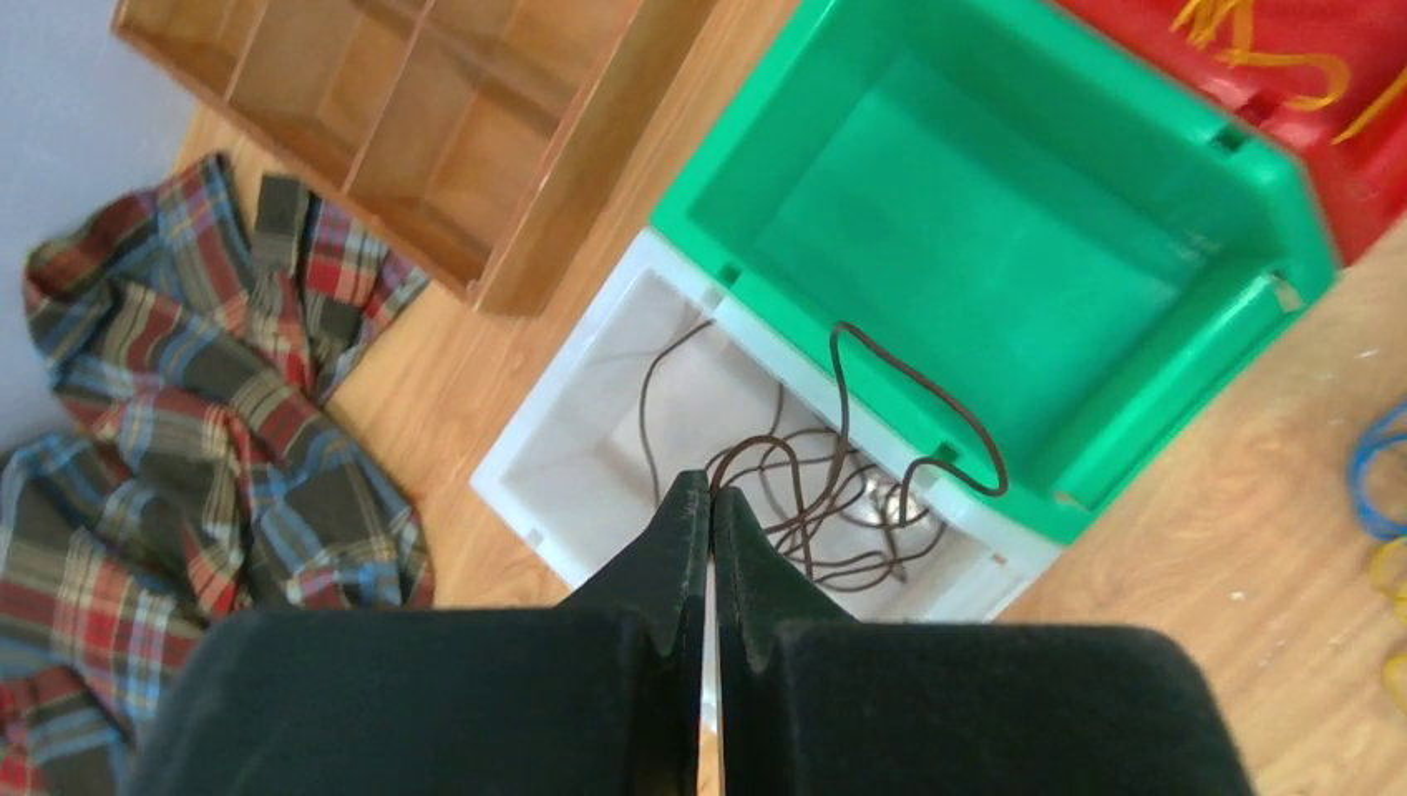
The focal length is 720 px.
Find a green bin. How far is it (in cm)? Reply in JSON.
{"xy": [959, 186], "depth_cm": 28.1}
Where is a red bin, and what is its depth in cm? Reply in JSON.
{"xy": [1296, 62], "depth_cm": 23.8}
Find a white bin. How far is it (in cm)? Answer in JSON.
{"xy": [564, 473], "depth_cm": 29.5}
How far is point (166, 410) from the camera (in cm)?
38.9
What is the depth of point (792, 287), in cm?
29.7
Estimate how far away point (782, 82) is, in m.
0.23
